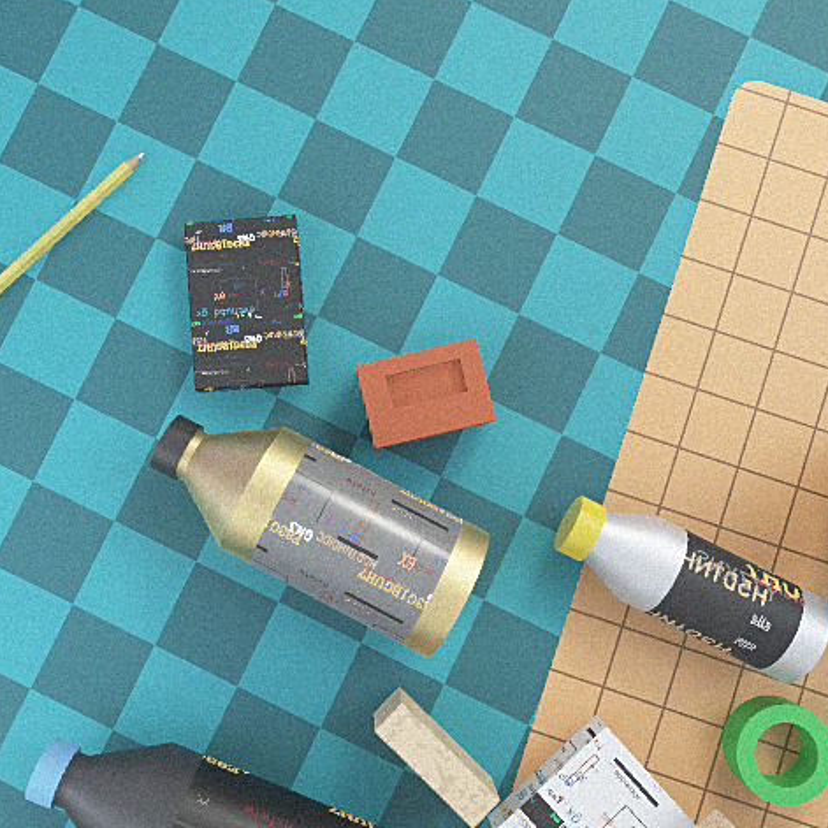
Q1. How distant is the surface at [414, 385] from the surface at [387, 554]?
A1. 92 mm

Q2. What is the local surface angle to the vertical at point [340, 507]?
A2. 68 degrees

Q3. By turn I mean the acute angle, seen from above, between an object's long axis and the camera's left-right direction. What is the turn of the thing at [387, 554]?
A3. 27 degrees

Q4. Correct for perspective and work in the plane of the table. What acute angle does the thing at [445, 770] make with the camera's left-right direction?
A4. 44 degrees

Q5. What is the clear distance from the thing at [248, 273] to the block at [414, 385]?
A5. 25 mm

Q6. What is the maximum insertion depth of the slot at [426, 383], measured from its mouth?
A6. 4 mm

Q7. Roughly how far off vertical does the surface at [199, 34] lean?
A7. 90 degrees

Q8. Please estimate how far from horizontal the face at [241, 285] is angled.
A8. 0 degrees

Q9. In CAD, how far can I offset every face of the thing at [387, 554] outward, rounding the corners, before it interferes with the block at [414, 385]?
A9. 11 mm

